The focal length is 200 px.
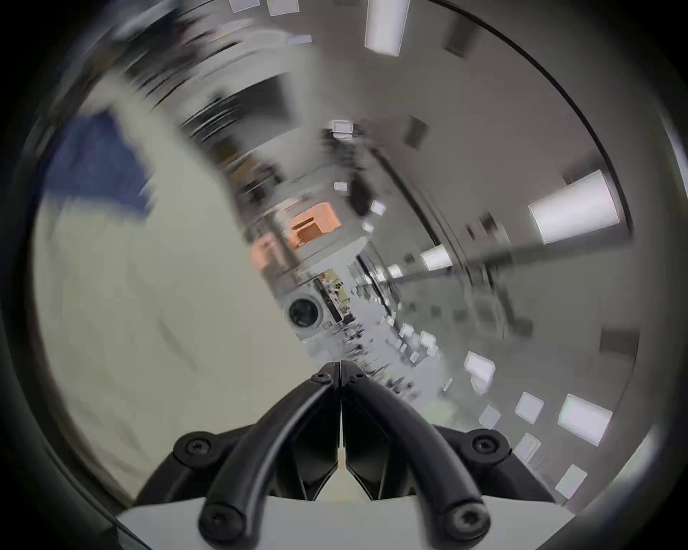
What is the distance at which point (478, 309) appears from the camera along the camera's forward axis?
3.586m

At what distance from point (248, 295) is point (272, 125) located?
5.981m

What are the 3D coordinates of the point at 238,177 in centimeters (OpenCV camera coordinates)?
(-311.2, -288.6, 505.6)

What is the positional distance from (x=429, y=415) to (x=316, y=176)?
8.381 metres

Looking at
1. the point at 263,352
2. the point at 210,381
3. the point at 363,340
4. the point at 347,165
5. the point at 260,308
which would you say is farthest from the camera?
the point at 363,340

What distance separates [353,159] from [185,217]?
7.030 meters

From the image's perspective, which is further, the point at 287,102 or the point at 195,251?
the point at 287,102

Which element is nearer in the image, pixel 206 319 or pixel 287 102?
pixel 206 319

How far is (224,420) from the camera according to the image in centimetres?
29.7

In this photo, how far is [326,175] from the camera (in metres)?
6.722

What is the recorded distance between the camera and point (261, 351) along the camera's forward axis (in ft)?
2.109

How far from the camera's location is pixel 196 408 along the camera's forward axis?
25.3cm

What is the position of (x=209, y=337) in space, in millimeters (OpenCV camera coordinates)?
(-327, 152, 412)

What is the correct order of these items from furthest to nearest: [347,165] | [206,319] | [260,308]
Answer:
[347,165] → [260,308] → [206,319]

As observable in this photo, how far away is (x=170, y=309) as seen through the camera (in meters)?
0.320

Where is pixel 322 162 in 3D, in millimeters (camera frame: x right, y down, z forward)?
(-810, -4185, 6747)

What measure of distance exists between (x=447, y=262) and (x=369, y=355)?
5.479 meters

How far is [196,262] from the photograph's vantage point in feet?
1.640

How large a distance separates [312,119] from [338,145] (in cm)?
150.8

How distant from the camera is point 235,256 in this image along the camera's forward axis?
2.759 ft

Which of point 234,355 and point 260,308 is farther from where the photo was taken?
point 260,308

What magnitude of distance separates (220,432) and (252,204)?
624.9 centimetres

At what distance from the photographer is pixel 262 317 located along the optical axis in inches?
32.17
